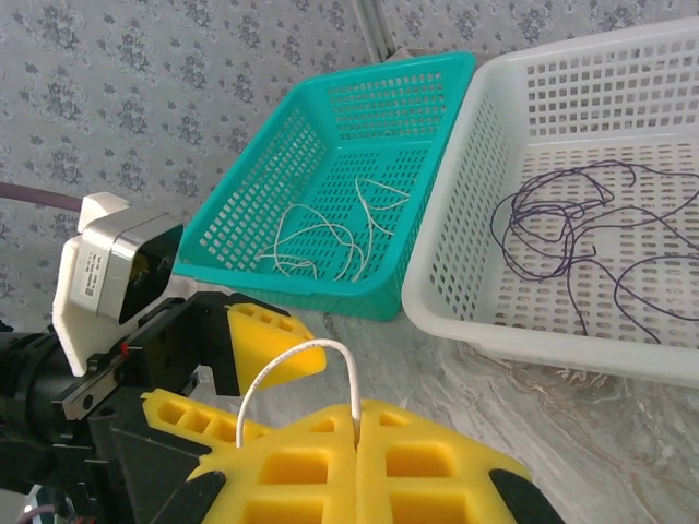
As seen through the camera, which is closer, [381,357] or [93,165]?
[381,357]

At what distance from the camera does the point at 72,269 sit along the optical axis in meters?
0.169

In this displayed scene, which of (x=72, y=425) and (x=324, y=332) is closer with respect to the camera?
(x=72, y=425)

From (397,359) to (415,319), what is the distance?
0.117 metres

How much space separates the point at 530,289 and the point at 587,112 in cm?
21.7

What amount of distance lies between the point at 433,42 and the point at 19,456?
31.92 inches

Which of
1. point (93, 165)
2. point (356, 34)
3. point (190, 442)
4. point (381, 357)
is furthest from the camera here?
point (356, 34)

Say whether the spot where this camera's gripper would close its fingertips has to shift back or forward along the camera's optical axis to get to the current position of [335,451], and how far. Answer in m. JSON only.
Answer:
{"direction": "back", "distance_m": 0.023}

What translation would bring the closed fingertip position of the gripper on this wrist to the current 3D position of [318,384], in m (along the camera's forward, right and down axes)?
(0.313, -0.032, 0.081)

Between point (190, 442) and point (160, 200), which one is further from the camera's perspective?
point (160, 200)

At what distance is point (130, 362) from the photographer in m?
0.200

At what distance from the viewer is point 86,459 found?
0.551ft

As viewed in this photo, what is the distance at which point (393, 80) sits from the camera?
0.545 meters

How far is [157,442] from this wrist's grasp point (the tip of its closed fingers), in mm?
94

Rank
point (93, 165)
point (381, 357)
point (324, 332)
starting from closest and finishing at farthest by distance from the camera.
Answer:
1. point (381, 357)
2. point (324, 332)
3. point (93, 165)

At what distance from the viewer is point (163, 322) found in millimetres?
220

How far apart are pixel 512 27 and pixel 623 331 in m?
0.517

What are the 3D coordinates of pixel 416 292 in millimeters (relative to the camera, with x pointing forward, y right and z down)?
(301, 46, 21)

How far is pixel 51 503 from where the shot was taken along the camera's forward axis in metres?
0.434

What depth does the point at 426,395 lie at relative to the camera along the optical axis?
1.184 ft

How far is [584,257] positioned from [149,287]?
356mm

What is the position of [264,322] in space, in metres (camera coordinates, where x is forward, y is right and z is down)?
(0.244, -0.049, 0.034)

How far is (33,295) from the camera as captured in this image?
2.014ft

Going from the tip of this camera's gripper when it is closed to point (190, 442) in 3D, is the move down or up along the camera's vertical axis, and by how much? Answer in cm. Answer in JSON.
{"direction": "down", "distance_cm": 3.0}

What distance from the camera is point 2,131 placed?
20.69 inches

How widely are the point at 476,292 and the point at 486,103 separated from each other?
0.669ft

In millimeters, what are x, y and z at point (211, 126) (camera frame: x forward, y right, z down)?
(697, -229, -224)
